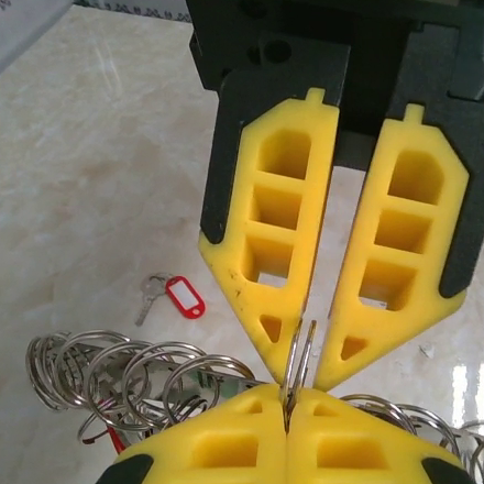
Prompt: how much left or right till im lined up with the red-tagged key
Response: left by 9.5 cm

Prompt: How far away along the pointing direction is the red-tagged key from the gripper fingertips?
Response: about 27.0 cm

